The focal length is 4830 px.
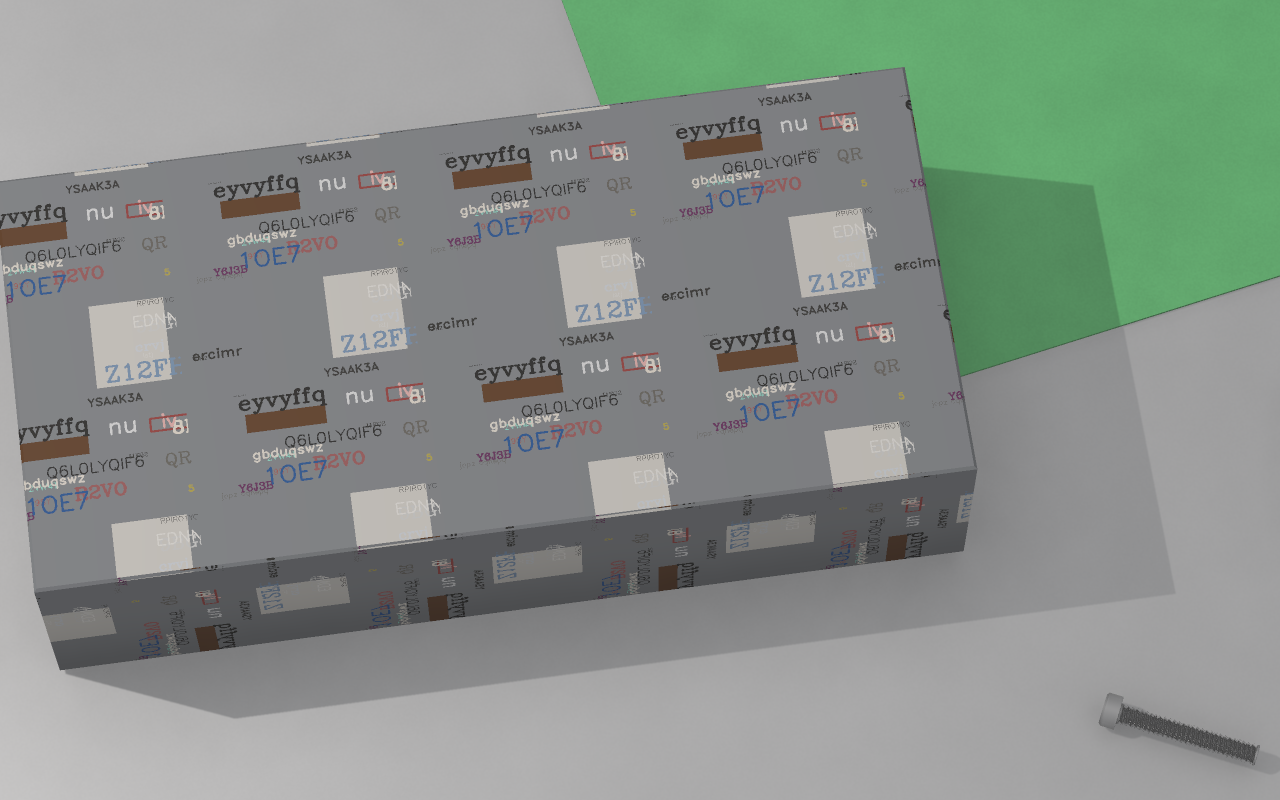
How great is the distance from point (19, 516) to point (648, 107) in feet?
0.680

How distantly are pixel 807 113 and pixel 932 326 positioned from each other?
0.233 feet

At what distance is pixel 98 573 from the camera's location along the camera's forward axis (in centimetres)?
125.7

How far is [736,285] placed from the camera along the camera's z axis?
1.289 m

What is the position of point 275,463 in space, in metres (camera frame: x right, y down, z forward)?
(-0.096, 0.017, 1.269)

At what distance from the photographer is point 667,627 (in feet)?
4.322

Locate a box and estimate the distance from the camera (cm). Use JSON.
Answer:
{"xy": [482, 368], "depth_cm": 128.0}

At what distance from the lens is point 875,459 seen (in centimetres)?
126.9

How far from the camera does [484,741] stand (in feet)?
4.281

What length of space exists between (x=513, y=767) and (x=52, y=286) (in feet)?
0.587

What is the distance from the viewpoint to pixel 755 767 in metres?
1.302

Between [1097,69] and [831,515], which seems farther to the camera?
[1097,69]

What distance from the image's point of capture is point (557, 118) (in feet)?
4.292

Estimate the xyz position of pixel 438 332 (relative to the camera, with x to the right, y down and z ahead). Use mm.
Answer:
(-54, -18, 1284)

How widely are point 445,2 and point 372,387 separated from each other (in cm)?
16.1

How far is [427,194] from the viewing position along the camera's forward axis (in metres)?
1.299

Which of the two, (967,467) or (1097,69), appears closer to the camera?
(967,467)

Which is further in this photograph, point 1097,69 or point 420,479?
point 1097,69
